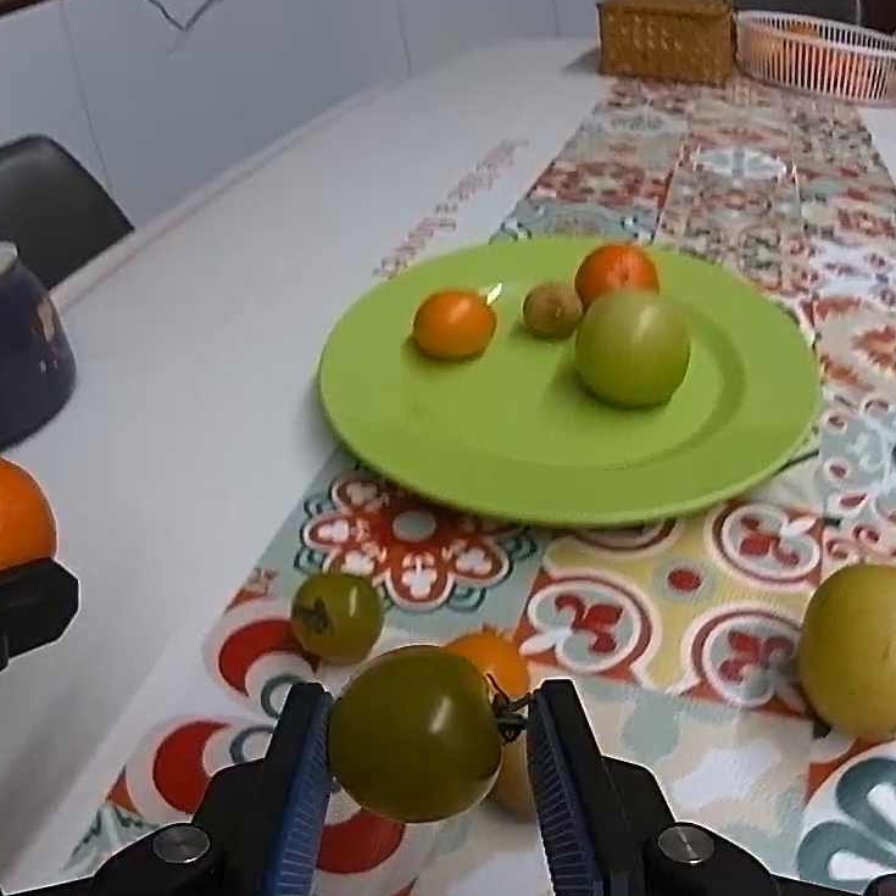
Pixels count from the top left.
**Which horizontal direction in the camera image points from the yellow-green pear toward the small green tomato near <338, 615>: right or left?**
left

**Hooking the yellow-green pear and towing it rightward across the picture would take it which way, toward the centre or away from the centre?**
away from the centre

